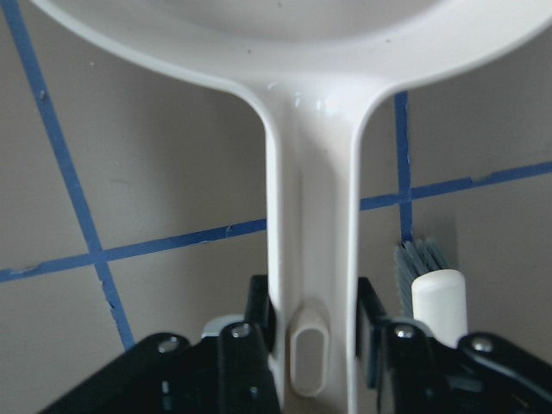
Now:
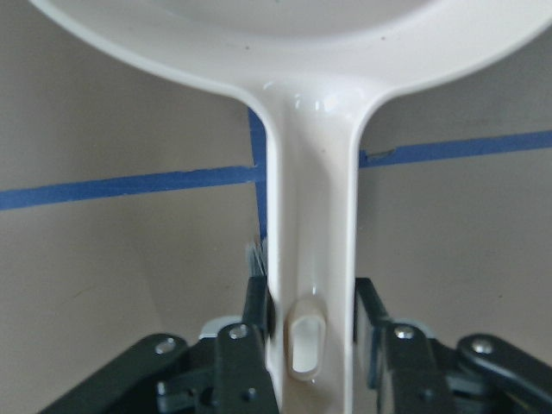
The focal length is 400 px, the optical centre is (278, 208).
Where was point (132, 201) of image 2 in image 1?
hidden
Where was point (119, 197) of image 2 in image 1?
hidden
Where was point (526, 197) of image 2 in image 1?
out of view
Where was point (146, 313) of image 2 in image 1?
hidden
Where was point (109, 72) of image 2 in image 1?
hidden
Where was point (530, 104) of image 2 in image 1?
out of view
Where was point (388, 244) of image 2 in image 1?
[491, 253]
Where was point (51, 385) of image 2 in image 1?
hidden
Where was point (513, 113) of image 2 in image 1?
out of view
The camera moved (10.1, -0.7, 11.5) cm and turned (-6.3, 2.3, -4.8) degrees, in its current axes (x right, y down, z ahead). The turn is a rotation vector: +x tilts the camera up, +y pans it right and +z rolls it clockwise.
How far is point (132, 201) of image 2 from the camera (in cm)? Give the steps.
Same point in image 1: hidden, so can't triangulate
Depth ≈ 20.6 cm
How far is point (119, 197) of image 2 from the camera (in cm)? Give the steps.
Same point in image 1: hidden, so can't triangulate
Depth ≈ 20.5 cm
